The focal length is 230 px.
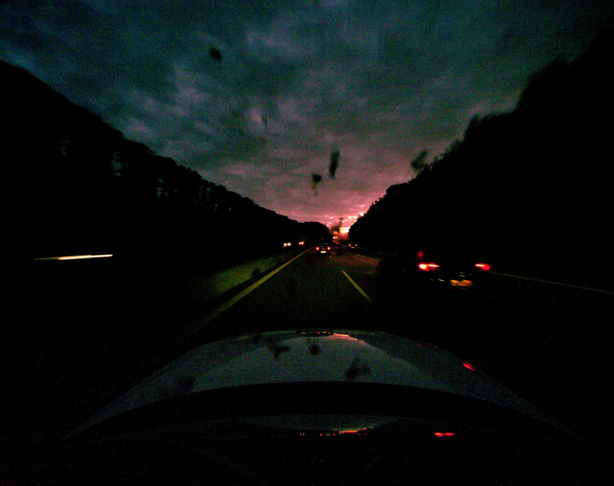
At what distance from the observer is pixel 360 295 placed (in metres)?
6.57

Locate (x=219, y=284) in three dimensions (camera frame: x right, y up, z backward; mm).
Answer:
(-2795, -1295, -6982)

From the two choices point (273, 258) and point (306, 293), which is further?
point (273, 258)

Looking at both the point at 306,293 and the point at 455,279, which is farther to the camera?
the point at 306,293

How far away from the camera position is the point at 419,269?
5.42 meters

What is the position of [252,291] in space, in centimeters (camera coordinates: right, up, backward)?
(-182, -152, -716)

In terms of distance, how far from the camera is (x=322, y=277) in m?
10.0

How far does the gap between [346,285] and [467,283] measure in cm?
418

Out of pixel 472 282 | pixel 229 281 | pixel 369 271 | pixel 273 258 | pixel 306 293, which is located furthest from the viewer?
pixel 273 258

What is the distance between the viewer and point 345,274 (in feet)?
35.1

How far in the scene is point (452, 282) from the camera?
430cm

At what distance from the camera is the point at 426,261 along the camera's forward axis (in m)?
5.42

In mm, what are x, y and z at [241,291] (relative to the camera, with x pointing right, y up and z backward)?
(-2199, -1544, -7181)

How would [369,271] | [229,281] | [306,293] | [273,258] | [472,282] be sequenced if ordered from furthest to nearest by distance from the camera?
[273,258] > [369,271] > [229,281] > [306,293] > [472,282]

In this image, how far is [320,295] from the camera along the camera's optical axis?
660 centimetres

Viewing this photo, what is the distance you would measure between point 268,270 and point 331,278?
428 cm

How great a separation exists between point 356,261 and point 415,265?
40.5 feet

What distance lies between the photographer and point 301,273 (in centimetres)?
1143

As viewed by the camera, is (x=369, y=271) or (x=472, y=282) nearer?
(x=472, y=282)

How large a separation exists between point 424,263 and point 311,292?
3.29m

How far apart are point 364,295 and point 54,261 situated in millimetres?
27109

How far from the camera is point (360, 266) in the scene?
1435 cm

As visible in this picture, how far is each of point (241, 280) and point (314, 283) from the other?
9.04 feet
